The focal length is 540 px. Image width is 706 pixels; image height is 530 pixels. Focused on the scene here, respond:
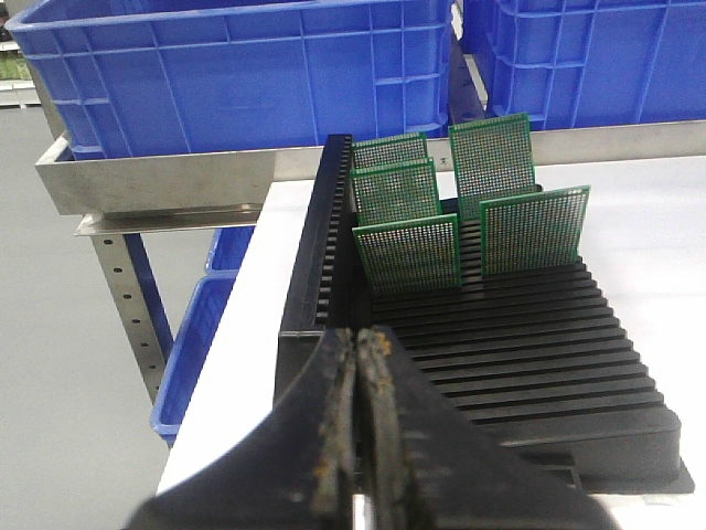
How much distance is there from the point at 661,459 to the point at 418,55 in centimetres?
39.4

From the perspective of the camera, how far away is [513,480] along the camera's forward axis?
2.40 inches

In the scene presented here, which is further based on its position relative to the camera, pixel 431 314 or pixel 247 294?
pixel 247 294

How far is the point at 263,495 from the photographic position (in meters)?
0.056

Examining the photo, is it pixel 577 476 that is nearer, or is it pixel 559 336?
pixel 577 476

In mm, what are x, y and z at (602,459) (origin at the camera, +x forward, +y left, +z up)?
(251, -115, -101)

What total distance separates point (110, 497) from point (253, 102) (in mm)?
952

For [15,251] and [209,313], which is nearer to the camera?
[209,313]

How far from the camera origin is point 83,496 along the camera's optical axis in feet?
3.669

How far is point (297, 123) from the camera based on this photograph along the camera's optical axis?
566mm

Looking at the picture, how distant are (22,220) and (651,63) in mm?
2368

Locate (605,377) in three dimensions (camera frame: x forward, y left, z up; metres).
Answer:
(0.275, -0.127, -0.069)

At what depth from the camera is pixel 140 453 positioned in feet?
3.927

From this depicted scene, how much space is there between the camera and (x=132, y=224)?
0.641 meters

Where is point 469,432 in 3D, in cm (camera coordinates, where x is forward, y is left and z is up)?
(7.4, -1.6, -2.6)

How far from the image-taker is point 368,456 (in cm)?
9.8

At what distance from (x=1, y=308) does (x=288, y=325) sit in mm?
1836

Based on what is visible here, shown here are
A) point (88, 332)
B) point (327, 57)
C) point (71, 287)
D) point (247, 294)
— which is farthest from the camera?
point (71, 287)

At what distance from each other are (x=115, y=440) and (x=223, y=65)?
3.379ft

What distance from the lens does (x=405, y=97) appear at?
0.546m

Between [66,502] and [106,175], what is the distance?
85.3cm

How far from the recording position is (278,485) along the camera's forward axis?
0.191ft

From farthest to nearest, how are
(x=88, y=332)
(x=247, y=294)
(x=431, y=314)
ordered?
(x=88, y=332) → (x=247, y=294) → (x=431, y=314)
